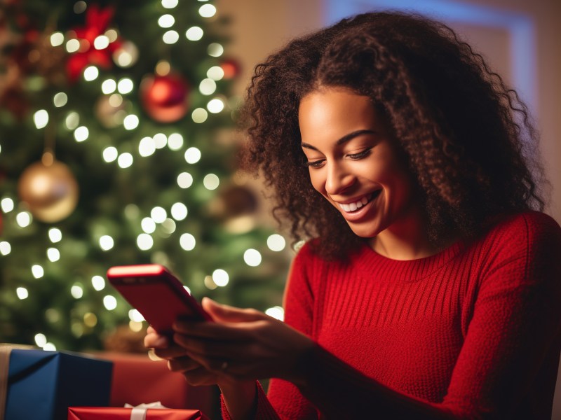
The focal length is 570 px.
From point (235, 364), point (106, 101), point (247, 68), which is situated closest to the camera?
point (235, 364)

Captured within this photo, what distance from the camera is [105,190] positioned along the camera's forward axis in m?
2.53

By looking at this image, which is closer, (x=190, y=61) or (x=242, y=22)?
(x=190, y=61)

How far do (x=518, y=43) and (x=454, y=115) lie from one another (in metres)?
2.25

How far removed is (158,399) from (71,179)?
1.25m

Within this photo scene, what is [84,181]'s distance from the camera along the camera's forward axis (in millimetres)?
2471

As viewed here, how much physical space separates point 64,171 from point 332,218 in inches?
52.8

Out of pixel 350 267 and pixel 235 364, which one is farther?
pixel 350 267

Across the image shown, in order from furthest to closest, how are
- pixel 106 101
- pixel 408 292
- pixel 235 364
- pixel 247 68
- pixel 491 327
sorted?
1. pixel 247 68
2. pixel 106 101
3. pixel 408 292
4. pixel 491 327
5. pixel 235 364

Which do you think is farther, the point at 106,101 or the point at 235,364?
the point at 106,101

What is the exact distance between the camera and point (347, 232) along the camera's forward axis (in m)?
1.19

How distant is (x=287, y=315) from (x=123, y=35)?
68.5 inches

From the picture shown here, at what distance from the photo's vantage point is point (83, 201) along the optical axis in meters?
2.50

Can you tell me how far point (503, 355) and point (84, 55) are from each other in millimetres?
2039

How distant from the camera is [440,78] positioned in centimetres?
92

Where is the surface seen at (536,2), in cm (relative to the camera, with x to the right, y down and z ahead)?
(126, -103, 284)

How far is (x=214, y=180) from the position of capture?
2.42m

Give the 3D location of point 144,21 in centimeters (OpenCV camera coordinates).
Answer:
(-58, -81, 245)

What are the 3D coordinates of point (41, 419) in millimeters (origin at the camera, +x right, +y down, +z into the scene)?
(-390, 343, 938)

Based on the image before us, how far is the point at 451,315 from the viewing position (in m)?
0.94

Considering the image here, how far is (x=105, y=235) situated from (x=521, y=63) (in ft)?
7.04

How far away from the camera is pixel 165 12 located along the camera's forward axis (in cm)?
239

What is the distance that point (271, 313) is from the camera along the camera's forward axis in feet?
7.82
